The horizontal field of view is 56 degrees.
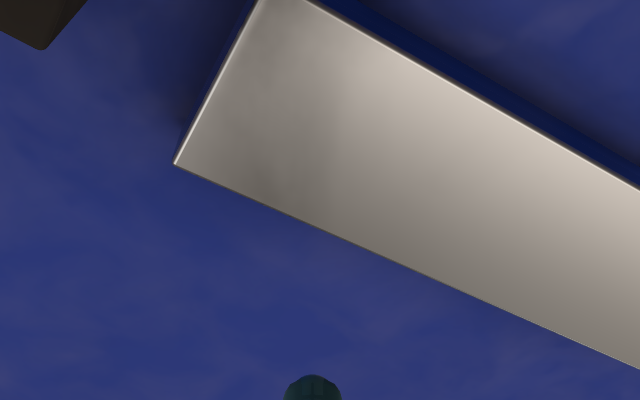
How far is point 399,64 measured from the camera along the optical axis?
0.186 metres

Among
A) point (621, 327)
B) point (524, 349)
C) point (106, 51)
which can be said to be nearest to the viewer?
point (106, 51)

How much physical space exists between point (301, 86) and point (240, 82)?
0.063 ft

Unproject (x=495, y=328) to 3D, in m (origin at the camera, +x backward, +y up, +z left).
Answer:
(-0.298, -0.064, -0.087)

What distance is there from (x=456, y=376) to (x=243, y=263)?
0.446ft

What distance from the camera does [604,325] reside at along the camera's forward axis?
260mm

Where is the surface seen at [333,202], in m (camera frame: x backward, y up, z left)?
(-0.218, -0.001, -0.005)

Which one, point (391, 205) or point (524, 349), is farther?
point (524, 349)

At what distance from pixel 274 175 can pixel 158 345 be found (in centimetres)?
13.9

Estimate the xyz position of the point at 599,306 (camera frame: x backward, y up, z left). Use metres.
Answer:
(-0.253, -0.045, -0.117)

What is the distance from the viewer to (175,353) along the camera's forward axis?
1.005 feet

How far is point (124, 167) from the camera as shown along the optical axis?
0.779 ft

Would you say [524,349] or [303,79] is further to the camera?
[524,349]

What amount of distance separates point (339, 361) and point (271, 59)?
7.16 inches

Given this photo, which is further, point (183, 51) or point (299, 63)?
point (183, 51)

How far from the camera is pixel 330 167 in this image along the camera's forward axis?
0.209 m

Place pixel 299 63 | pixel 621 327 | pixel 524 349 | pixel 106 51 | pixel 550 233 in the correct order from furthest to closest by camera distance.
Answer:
pixel 524 349
pixel 621 327
pixel 550 233
pixel 106 51
pixel 299 63

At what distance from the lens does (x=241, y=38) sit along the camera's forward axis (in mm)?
180

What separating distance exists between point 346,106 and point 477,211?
6.6 cm

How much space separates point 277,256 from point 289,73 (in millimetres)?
103

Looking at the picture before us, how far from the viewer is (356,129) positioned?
20.0 cm

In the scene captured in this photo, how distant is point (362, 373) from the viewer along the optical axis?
1.045 feet

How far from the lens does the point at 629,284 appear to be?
0.245m
